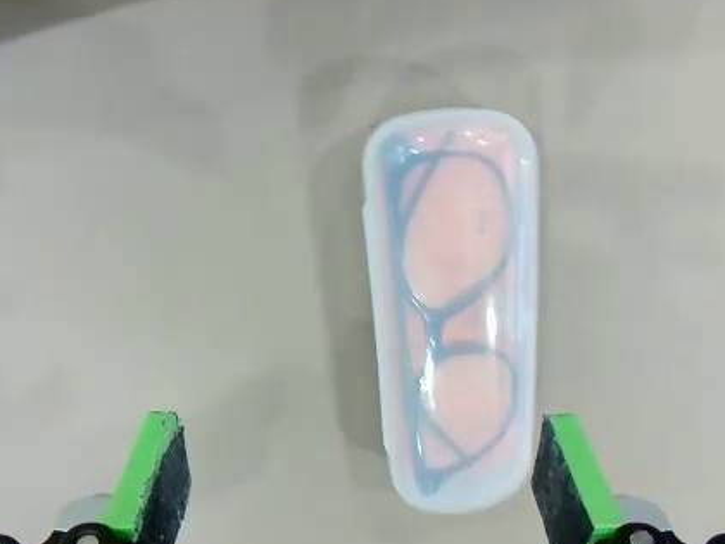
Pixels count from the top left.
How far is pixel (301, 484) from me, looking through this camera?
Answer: Around 26.3 cm
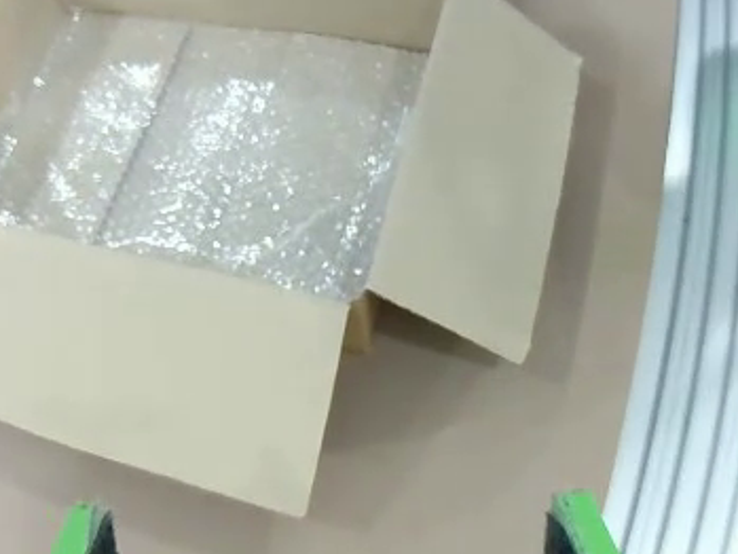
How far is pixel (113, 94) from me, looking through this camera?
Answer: Around 60.5 cm
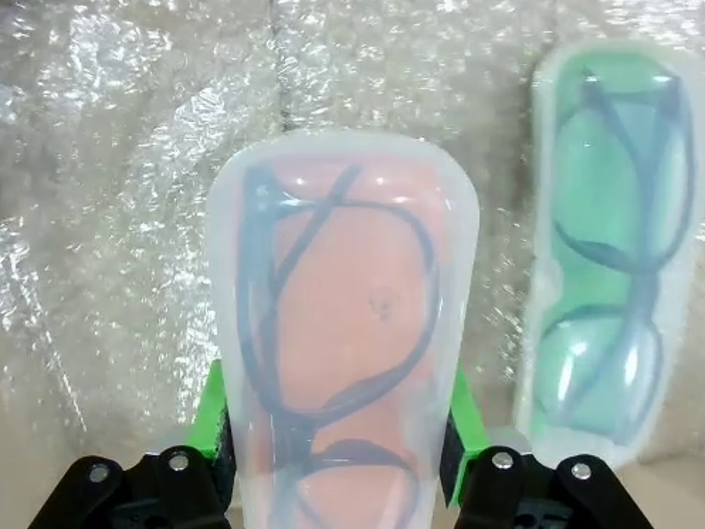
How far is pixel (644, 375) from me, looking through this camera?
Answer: Around 18.2 cm
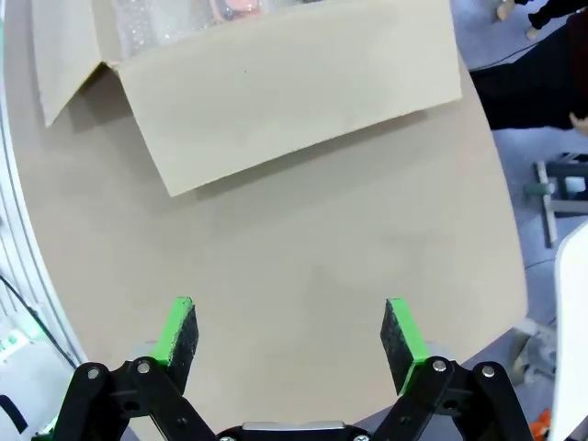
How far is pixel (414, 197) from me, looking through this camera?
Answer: Around 34.8 cm
